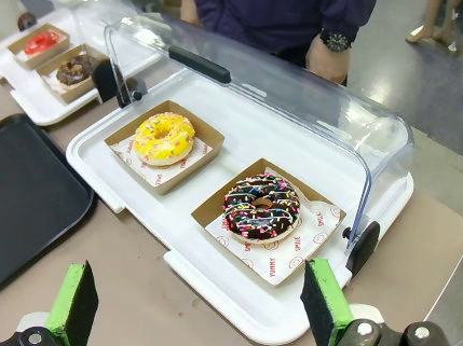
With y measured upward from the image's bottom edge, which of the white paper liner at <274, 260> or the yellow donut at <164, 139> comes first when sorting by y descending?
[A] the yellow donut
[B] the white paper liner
[A] the yellow donut
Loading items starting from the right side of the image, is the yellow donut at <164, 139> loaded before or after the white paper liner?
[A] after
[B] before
[A] after
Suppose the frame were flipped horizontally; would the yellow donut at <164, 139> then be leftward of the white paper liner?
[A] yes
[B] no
[B] no
